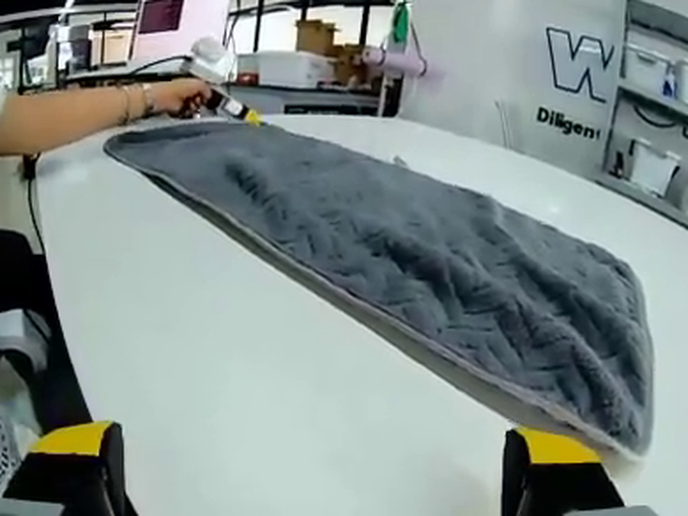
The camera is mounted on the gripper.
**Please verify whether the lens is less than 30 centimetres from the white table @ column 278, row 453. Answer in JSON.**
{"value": true}

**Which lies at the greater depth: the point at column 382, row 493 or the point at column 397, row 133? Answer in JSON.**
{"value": "point at column 397, row 133"}

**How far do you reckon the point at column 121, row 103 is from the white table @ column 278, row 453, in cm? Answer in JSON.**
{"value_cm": 55.2}

